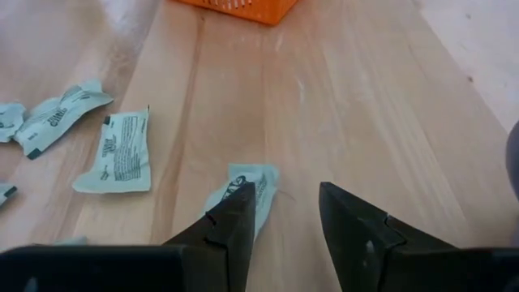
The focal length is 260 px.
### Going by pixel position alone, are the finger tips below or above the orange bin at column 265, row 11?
below

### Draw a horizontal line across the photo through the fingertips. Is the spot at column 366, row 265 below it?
yes

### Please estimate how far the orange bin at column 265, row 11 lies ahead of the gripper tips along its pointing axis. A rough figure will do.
136 mm

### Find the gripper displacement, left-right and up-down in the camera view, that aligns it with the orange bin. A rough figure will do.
7 mm to the left; 84 mm up

